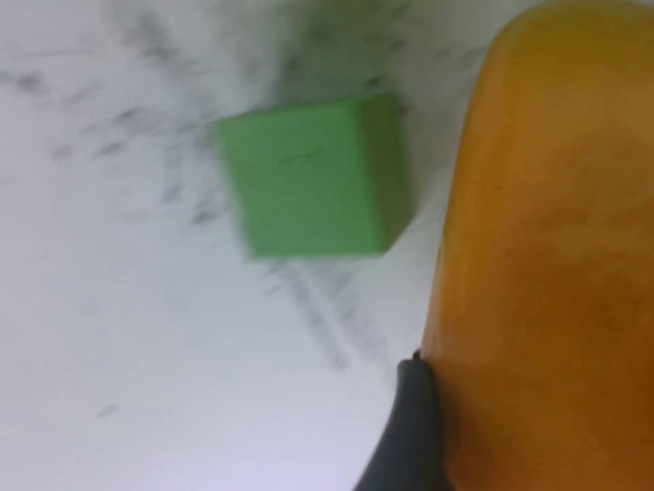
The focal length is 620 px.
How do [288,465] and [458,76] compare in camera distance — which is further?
[288,465]

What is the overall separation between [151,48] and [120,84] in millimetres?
16

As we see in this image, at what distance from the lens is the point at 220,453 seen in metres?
0.23

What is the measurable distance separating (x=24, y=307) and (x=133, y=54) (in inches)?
4.40

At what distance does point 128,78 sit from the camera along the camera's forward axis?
0.18 metres

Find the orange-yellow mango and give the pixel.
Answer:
(603,239)

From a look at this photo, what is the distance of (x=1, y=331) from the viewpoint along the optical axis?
24.6 centimetres

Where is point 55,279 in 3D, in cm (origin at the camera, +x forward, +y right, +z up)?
(22.5, -9.7, -1.2)

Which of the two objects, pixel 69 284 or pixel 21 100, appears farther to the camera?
pixel 69 284

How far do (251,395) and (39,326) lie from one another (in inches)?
3.47

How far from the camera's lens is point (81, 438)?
252 mm

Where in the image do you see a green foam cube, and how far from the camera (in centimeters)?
(317, 176), 13.5 centimeters

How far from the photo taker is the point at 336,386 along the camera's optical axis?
197mm

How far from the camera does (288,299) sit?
0.630 ft

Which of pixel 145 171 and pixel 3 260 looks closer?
pixel 145 171

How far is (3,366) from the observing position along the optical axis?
253 mm

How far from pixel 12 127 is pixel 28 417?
122 mm

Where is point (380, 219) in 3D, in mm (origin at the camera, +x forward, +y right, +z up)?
(135, 12, 6)

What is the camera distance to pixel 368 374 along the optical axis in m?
0.19
